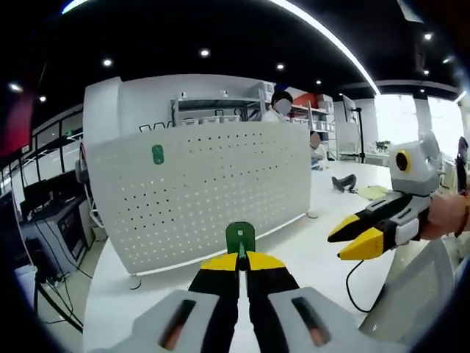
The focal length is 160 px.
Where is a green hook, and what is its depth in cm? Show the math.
Location: (240, 237)
Edges: (225, 240), (254, 239)
Size in the image = √((254 - 225)² + (240 - 239)²) = 29 px
True size ≈ 2.5 cm
Depth = focal length × true size / size in the image = 160 × 2.5 / 29 = 13.8 cm
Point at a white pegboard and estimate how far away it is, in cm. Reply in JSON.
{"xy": [213, 195], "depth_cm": 39.9}
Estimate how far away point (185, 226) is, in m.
0.375
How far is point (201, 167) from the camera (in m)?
0.372
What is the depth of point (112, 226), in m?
0.278
